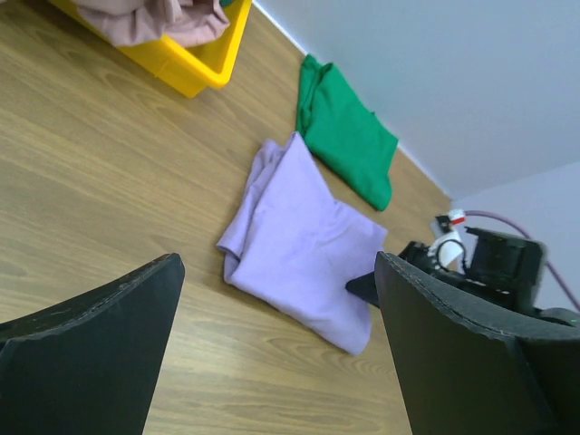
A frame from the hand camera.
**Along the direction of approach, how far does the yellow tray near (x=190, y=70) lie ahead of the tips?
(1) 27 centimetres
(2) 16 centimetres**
1

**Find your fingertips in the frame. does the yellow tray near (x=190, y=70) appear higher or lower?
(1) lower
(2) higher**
2

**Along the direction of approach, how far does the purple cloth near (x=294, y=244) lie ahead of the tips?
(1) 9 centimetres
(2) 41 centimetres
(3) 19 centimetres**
3

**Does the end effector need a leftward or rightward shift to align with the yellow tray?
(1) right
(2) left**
2

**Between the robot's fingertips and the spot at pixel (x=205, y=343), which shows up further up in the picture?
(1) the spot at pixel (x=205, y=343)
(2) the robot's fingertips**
2

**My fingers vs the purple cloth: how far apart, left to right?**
1 centimetre to the right

